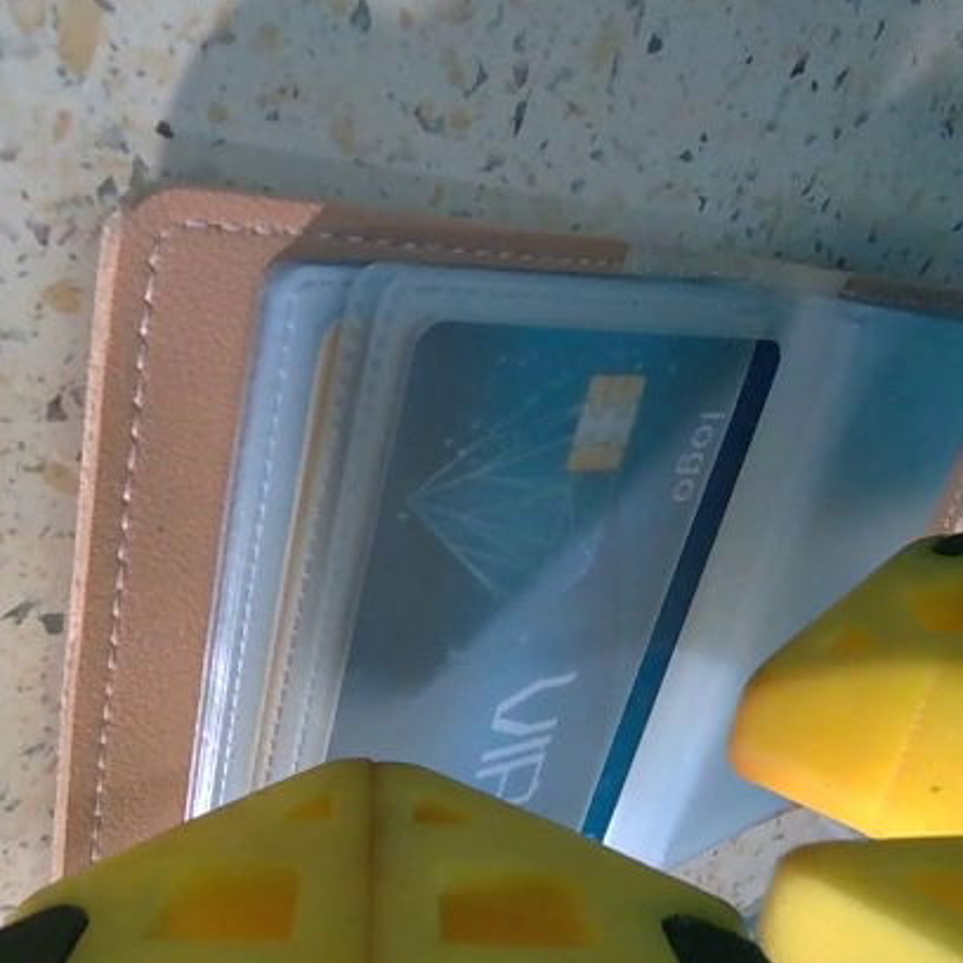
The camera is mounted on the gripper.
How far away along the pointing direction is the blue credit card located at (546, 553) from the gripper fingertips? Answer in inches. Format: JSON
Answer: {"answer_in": 0.8}
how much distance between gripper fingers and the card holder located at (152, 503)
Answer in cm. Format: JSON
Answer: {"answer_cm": 3.9}
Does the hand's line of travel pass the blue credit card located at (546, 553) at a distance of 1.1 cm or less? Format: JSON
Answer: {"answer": false}
